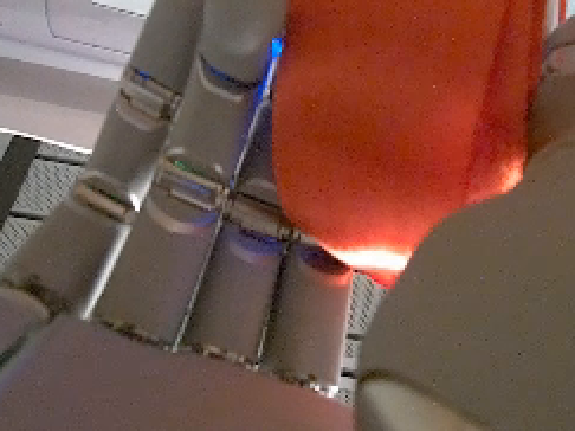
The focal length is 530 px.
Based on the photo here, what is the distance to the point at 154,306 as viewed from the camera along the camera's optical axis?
98mm

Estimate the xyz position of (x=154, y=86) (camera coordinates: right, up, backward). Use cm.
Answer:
(-2.8, 2.5, -11.3)

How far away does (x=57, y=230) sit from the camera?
0.334ft

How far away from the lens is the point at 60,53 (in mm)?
624

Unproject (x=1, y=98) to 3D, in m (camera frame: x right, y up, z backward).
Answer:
(-0.366, 0.138, -0.677)

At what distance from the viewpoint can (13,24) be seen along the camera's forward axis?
1.978 feet

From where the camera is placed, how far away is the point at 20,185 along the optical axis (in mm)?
1503

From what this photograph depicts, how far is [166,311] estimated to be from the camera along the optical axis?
0.099 meters

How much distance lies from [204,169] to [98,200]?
0.022m

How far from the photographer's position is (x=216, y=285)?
0.108 metres

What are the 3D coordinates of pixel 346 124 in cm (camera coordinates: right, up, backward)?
(1.1, 1.5, -9.7)

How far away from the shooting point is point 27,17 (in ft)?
1.949

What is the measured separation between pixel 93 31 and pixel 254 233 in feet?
1.847

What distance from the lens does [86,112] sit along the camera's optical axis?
676 millimetres
